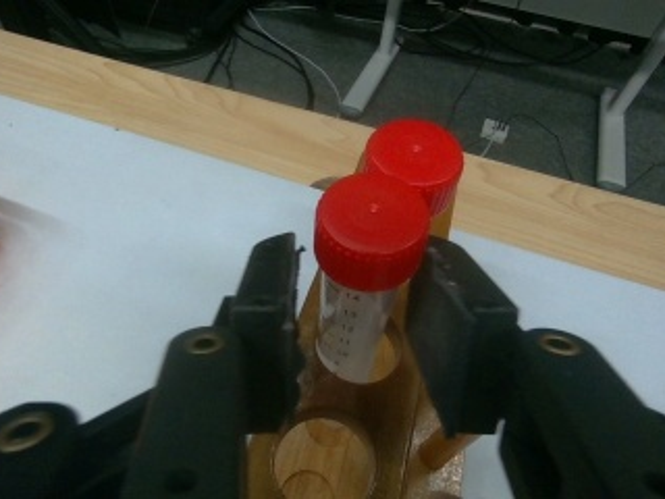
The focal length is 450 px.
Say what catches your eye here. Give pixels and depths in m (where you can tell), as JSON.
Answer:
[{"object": "wooden rack", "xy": [327, 460]}, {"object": "red-capped tube", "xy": [364, 281], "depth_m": 0.067}]

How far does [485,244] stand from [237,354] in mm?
214

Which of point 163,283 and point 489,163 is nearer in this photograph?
point 163,283

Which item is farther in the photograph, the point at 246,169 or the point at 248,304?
the point at 246,169

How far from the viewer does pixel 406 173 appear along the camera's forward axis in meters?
0.09

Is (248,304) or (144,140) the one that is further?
(144,140)

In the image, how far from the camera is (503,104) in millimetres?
1473

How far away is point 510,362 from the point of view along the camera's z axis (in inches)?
2.89

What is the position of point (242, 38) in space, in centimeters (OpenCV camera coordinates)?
(-32.7, -76.1, 160.7)

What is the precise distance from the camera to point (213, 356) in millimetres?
66

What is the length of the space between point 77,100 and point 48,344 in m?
0.22

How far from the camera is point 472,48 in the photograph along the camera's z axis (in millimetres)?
1670

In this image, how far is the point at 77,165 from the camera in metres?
0.26

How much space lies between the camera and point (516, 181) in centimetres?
32.1

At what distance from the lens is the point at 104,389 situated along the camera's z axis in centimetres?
18.5

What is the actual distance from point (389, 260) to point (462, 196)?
25.6 cm

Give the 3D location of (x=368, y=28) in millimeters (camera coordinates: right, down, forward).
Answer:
(137, -846, 1727)

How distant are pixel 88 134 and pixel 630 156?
4.963 feet
